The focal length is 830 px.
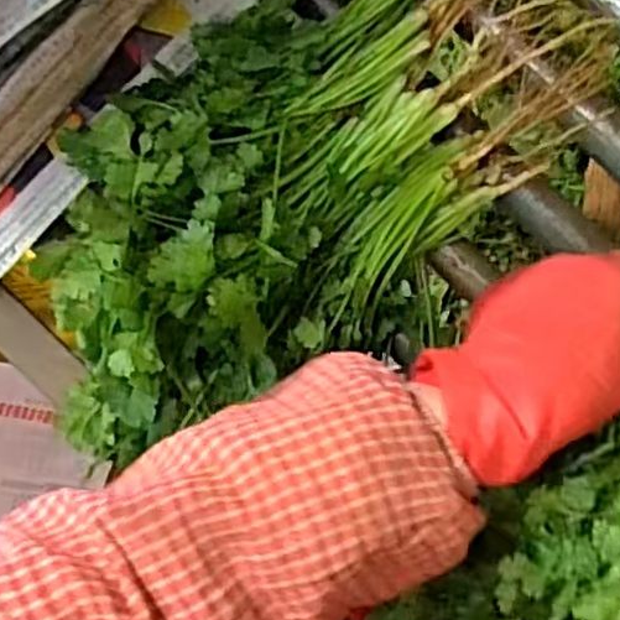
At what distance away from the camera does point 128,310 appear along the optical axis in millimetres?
363

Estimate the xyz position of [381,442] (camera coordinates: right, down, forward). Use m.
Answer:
(0.025, 0.045, 0.285)

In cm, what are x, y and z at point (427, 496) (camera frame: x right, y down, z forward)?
(4.0, 6.4, 28.3)

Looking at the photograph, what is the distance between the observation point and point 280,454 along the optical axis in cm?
28.6

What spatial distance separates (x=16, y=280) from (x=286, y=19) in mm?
189

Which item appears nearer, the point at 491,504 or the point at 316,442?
the point at 316,442

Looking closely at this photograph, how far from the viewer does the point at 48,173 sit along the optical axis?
42.0cm

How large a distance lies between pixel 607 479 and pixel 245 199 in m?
0.20

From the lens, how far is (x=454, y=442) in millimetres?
301

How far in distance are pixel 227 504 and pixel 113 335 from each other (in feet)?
0.41

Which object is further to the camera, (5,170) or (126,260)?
(5,170)

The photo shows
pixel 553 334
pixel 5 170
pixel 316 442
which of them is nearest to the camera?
pixel 316 442

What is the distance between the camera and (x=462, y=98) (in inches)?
14.88

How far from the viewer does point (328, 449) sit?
0.935ft

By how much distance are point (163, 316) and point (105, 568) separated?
137mm

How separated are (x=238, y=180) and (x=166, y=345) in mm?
83

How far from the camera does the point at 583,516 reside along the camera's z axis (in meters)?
0.34

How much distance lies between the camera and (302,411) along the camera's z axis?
29.5 cm

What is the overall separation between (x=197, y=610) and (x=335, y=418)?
0.08m

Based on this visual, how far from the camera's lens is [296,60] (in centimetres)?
39.0

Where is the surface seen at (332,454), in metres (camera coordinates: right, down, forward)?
(0.008, 0.049, 0.284)

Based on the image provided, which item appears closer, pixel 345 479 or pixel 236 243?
pixel 345 479

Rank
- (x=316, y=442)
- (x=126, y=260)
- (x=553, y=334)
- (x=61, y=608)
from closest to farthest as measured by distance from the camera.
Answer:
(x=61, y=608)
(x=316, y=442)
(x=553, y=334)
(x=126, y=260)
